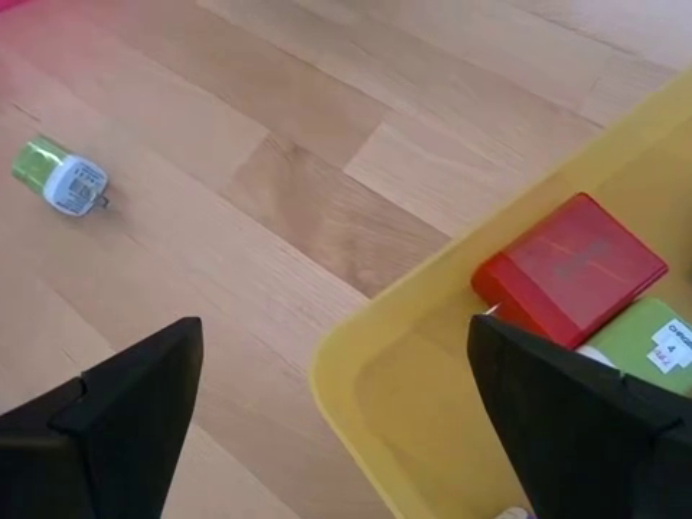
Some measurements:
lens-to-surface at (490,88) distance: 25.8 cm
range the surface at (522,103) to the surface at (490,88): 1.8 cm
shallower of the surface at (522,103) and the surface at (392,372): the surface at (392,372)
